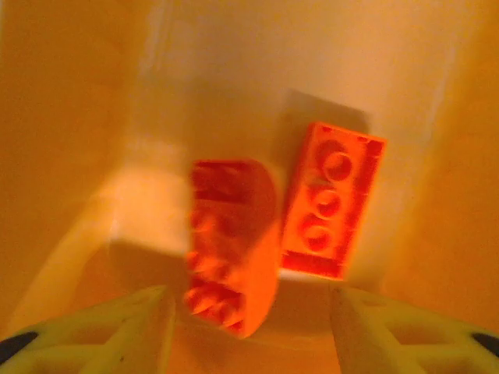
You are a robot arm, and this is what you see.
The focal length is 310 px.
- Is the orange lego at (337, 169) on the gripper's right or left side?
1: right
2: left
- 1: right
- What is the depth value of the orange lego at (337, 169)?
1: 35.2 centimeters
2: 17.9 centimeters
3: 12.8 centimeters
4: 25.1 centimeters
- 3: 12.8 centimeters
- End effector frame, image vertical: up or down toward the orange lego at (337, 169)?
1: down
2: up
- 2: up
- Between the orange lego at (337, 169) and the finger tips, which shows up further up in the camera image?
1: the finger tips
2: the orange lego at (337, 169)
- 2: the orange lego at (337, 169)
